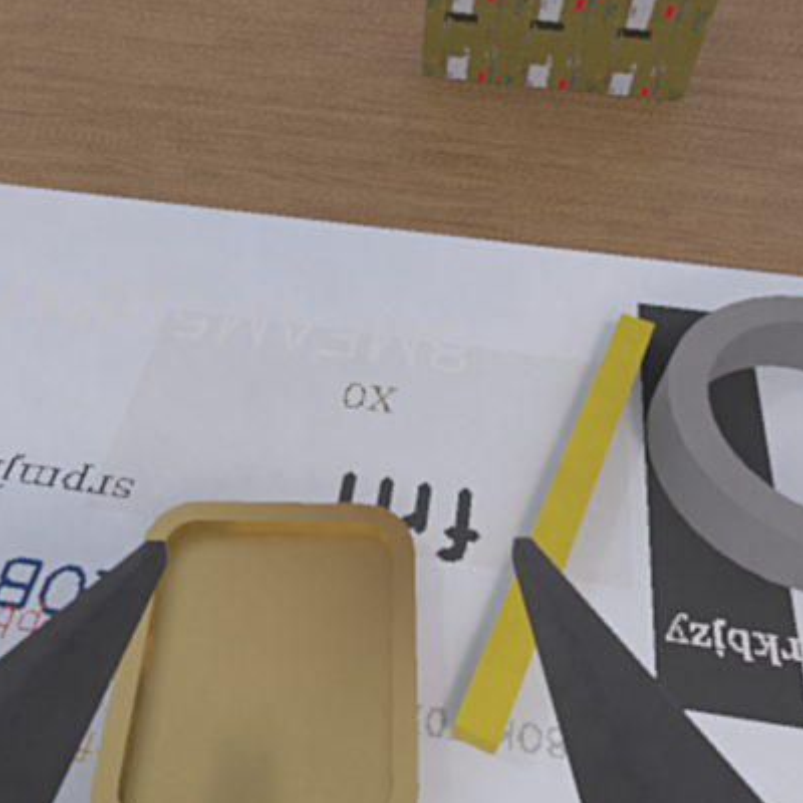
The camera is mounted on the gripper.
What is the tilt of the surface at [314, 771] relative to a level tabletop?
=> 0°.
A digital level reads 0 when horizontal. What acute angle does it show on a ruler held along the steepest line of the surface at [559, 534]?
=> 0°.
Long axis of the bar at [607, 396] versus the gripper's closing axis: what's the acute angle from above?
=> 64°.
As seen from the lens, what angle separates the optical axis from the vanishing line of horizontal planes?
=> 53°.
